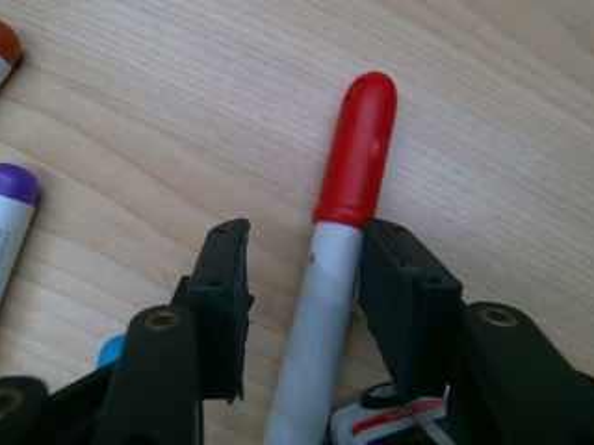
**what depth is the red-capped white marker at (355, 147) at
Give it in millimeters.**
Roughly 115 millimetres.

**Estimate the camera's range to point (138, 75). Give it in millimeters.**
Roughly 125 millimetres.

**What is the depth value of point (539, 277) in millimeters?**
Roughly 125 millimetres.

